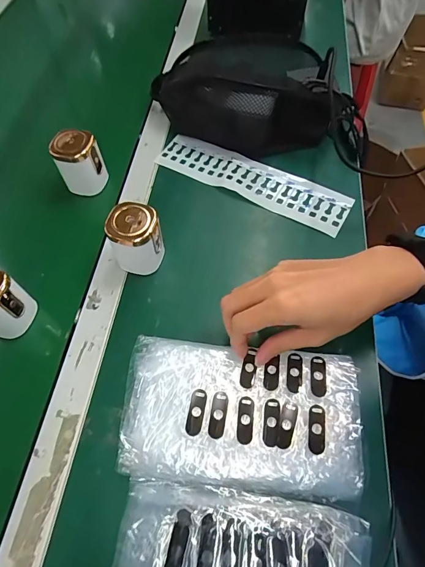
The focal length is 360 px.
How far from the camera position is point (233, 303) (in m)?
0.33

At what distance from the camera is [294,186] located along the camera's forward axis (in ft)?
1.68

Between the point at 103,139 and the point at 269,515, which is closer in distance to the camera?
the point at 269,515

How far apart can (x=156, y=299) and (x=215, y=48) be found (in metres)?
0.47

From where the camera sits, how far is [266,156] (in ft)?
1.81

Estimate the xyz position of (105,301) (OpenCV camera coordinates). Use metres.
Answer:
(-0.128, 0.022, 0.429)

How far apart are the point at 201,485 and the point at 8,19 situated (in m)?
1.22

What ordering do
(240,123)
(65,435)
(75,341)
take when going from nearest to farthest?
(65,435) → (75,341) → (240,123)

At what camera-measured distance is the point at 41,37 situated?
39.07 inches

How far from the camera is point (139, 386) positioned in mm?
350

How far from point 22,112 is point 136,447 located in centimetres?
58.5

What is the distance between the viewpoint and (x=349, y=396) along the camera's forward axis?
13.14 inches

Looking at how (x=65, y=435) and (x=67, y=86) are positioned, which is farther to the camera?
(x=67, y=86)

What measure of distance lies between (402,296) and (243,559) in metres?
0.26

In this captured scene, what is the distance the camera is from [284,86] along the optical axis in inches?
18.97

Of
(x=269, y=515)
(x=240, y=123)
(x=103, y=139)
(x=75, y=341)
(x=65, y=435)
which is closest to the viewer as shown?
(x=269, y=515)

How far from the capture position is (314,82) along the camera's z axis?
1.594ft

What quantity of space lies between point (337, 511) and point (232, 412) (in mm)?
119

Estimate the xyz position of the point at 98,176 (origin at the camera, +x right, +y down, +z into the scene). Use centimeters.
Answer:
(-16.1, -15.2, 50.7)

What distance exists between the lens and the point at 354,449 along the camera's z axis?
31.6cm

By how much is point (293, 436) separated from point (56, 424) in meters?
0.23

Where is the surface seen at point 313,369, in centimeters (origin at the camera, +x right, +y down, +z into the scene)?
(9.8, 8.4, 34.9)
